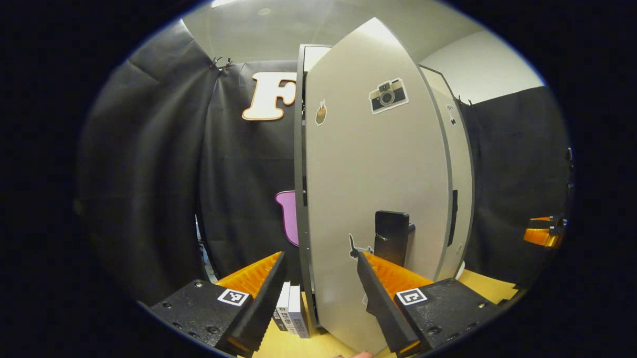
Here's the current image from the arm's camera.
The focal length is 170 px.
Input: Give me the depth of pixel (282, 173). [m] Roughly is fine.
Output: 0.62 meters.
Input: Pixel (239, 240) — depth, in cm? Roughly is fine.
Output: 58 centimeters.
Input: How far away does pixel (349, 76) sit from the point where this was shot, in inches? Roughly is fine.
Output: 8 inches.
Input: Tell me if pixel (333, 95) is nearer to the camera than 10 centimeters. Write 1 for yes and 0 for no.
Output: 0
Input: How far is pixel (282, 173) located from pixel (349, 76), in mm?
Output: 476 millimeters.
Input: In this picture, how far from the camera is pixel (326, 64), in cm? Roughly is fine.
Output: 25 centimeters.
